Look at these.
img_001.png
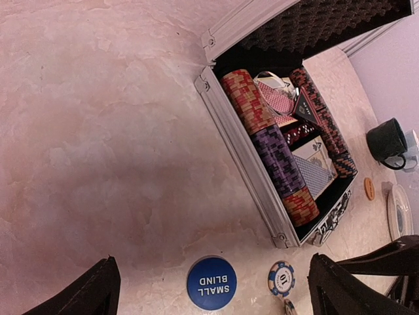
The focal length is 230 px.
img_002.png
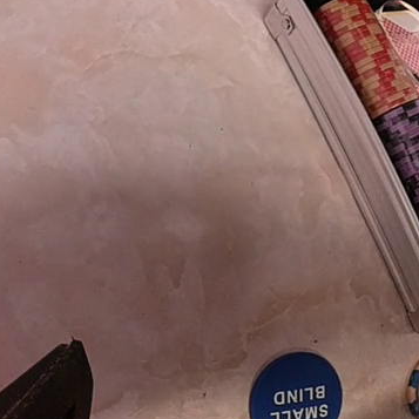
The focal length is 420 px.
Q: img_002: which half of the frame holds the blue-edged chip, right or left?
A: right
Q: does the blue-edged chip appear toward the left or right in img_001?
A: right
